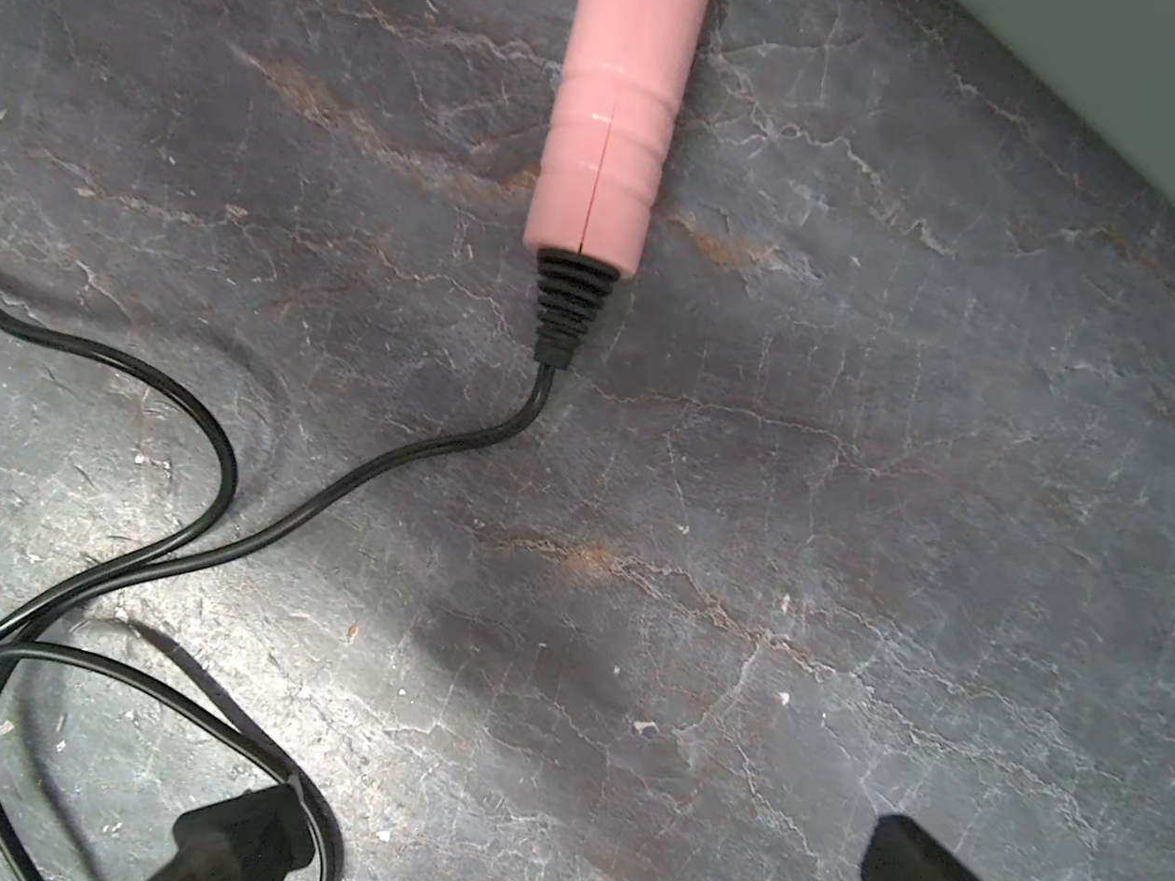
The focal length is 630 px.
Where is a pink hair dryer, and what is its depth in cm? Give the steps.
Pixel: (638, 23)
Opposite edges: (543, 154), (659, 181)
Span in pixels = √((659 − 543)² + (181 − 154)²) = 119 px
Physical span ≈ 3.2 cm
Distance = focal length × physical span / span in pixels = 630 × 3.2 / 119 = 16.9 cm
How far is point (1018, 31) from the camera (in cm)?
17.7
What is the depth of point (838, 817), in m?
0.213
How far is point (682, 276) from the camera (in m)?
0.198
